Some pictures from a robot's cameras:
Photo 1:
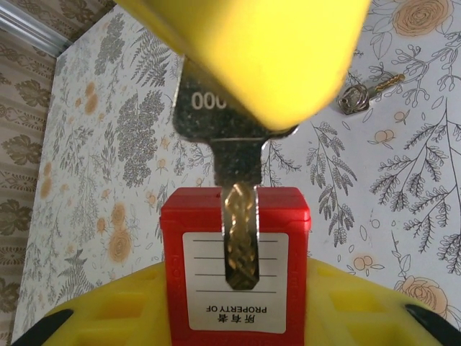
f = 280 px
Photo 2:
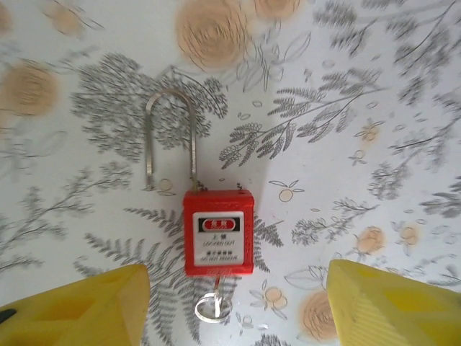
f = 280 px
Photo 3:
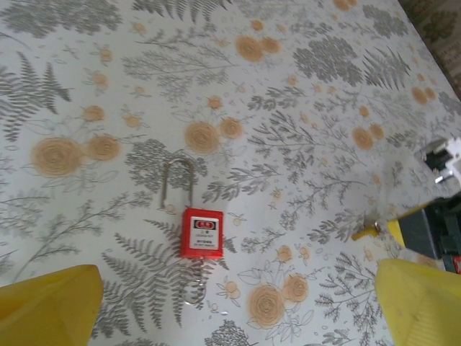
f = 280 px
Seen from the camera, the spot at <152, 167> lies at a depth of 29.3 cm.
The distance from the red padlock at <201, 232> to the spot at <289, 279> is 11.7 cm.
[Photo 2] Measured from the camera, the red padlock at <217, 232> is 15.3 cm away.
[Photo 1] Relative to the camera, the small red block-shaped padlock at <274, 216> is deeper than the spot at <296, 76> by 2.6 cm.
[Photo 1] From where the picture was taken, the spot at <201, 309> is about 7.5 cm away.
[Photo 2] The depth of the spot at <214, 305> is 18.1 cm.
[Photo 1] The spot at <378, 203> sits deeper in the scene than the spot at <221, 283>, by 13.8 cm.
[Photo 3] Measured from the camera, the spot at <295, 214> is 33.9 cm away.
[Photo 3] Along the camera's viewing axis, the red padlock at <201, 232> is 26.7 cm out.
